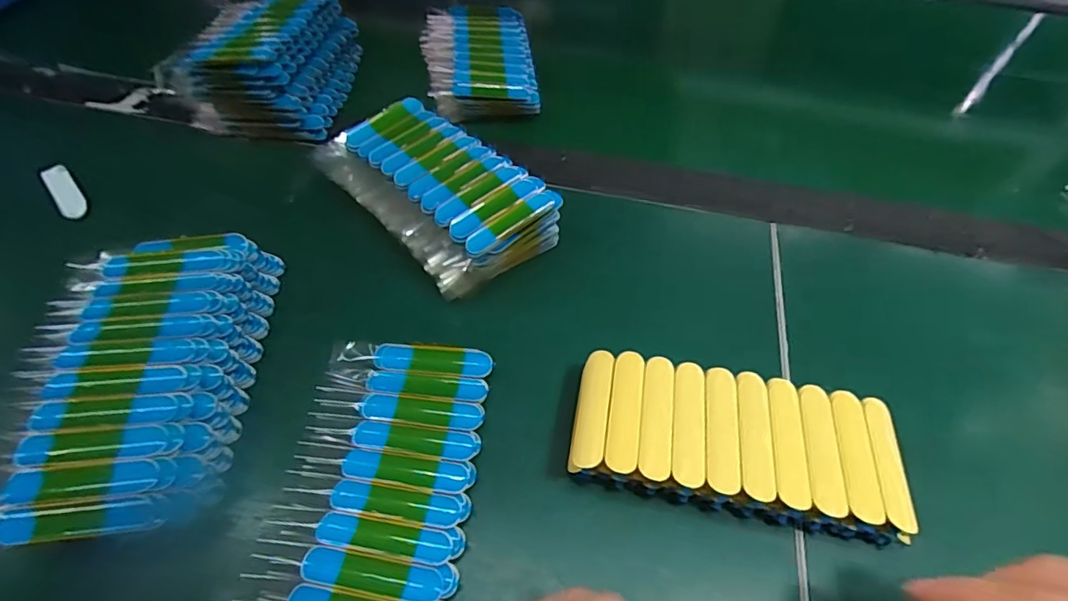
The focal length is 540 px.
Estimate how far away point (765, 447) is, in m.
0.25
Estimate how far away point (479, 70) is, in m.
0.47
